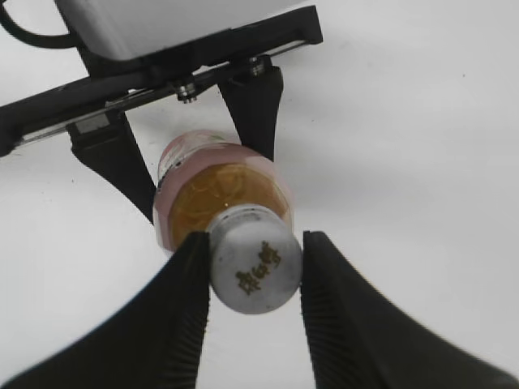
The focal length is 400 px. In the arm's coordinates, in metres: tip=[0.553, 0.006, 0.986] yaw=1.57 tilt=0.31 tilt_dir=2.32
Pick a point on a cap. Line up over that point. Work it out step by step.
Cap: pixel (256, 253)
Where the gripper would land: (257, 263)
Error right in the picture ≈ -0.001 m
Error up in the picture ≈ 0.005 m
Picture right, in the arm's axes = (cos(yaw), sin(yaw)) = (cos(1.57), sin(1.57)) = (0.001, 1.000)
Picture up, in the arm's axes = (-sin(yaw), cos(yaw)) = (-1.000, 0.001)
Move = error right × picture right + error up × picture up = -0.001 × (0.001, 1.000) + 0.005 × (-1.000, 0.001) = (-0.005, -0.001) m
Goal = tip + move = (0.553, 0.006) + (-0.005, -0.001) = (0.548, 0.005) m
Distance to move = √((-0.005)² + (-0.001)²) = 0.005 m
Already lined up (within 0.02 m)? 0.005 < 0.02, so yes
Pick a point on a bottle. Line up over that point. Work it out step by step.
Bottle: pixel (220, 190)
Where the gripper would land: (257, 263)
Error right in the picture ≈ -0.004 m
Error up in the picture ≈ 0.014 m
Picture right, in the arm's axes = (cos(yaw), sin(yaw)) = (cos(1.57), sin(1.57)) = (0.001, 1.000)
Picture up, in the arm's axes = (-sin(yaw), cos(yaw)) = (-1.000, 0.001)
Move = error right × picture right + error up × picture up = -0.004 × (0.001, 1.000) + 0.014 × (-1.000, 0.001) = (-0.014, -0.004) m
Goal = tip + move = (0.553, 0.006) + (-0.014, -0.004) = (0.539, 0.002) m
Distance to move = √((-0.014)² + (-0.004)²) = 0.015 m
Already lined up (within 0.02 m)? 0.015 < 0.02, so yes
